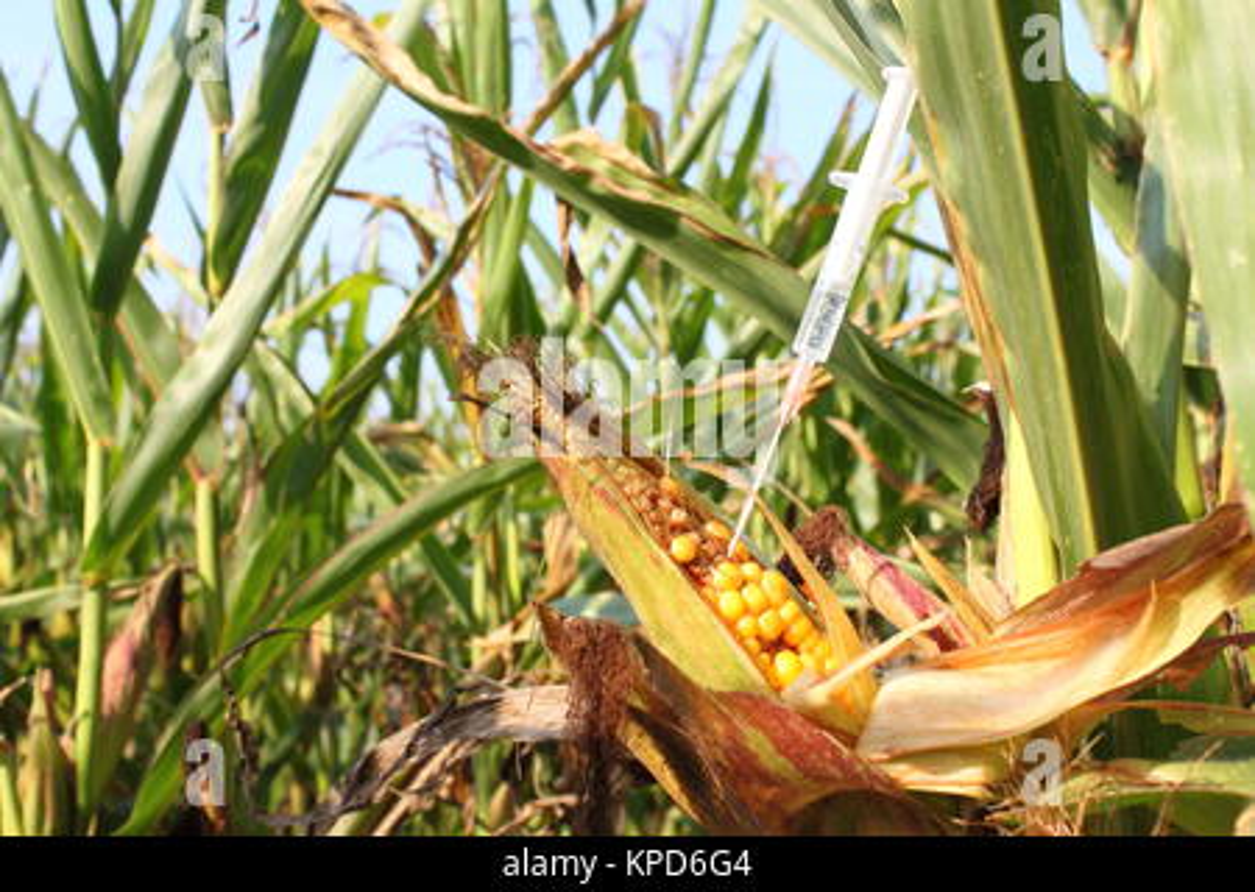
(1) how wide the ear of corn seen at (712, 586) is? Report lengths in cm.
Solution: roughly 6 cm
(2) How far is the ear of corn seen at (712, 586) from me, looking through this camera? Report lengths in cm.
Solution: roughly 79 cm
(3) Which is farther out, the green corn leaf seen at (308, 611) or the syringe?
Solution: the green corn leaf
